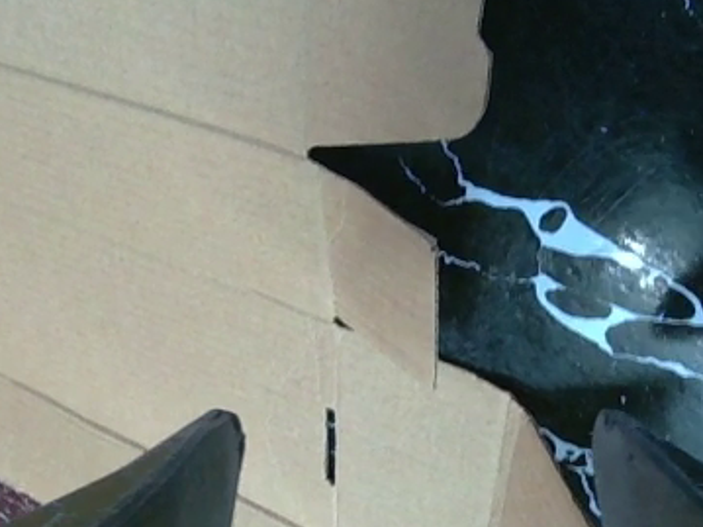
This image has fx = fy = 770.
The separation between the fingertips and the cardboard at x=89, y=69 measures 14 cm.
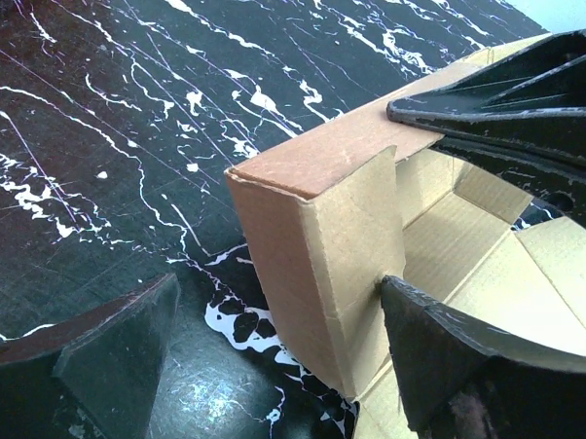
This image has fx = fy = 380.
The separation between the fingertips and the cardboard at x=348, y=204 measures 5 cm.
